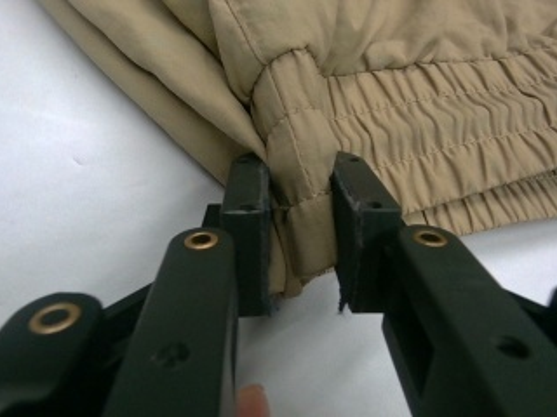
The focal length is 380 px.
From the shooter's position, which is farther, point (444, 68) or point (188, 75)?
point (444, 68)

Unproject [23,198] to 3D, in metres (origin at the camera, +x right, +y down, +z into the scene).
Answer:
(-0.065, -0.002, 0.095)

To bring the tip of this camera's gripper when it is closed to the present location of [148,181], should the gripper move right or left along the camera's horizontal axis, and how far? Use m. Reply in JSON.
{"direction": "left", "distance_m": 0.040}

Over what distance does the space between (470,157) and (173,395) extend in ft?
0.348

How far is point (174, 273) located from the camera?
0.200 ft

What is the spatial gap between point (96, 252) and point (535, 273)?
0.139 m

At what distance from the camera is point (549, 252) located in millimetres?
136

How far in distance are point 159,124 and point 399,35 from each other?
0.082 metres

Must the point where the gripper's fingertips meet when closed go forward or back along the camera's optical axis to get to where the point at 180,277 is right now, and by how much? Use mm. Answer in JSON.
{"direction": "back", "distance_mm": 47}

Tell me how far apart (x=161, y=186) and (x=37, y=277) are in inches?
1.48

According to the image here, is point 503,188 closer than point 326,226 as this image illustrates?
No

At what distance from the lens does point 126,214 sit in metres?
0.101

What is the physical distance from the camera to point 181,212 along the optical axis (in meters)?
0.105

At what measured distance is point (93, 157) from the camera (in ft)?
0.345

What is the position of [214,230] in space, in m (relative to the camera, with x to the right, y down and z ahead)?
(-0.012, 0.004, 0.071)

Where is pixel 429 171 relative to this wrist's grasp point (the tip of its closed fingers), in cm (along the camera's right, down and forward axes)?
(4.0, -0.6, 0.2)

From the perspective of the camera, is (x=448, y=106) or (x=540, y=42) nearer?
(x=448, y=106)

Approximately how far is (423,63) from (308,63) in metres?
0.051

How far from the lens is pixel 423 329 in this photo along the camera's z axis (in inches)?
2.52

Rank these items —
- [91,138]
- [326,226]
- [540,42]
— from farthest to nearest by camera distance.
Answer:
[540,42]
[91,138]
[326,226]

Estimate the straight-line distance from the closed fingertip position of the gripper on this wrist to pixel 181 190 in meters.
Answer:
0.031

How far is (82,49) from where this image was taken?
114 mm

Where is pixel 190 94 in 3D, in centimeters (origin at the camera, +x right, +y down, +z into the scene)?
(-2.2, -2.9, 9.5)

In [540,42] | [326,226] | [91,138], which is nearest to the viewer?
[326,226]

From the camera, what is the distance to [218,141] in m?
0.100

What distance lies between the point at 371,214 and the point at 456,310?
0.079 feet

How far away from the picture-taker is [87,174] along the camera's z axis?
10.3 cm
